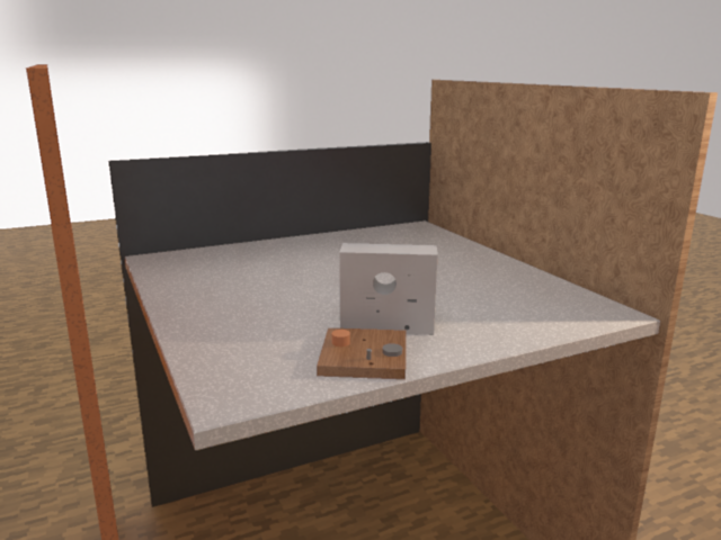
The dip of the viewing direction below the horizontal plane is 19 deg.
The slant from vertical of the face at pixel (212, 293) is 90 deg.
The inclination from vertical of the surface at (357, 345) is 90 deg.
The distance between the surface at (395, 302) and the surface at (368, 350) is 15cm.
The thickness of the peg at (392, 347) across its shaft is 3cm.
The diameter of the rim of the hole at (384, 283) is 4cm.
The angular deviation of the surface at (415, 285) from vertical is 0 deg.
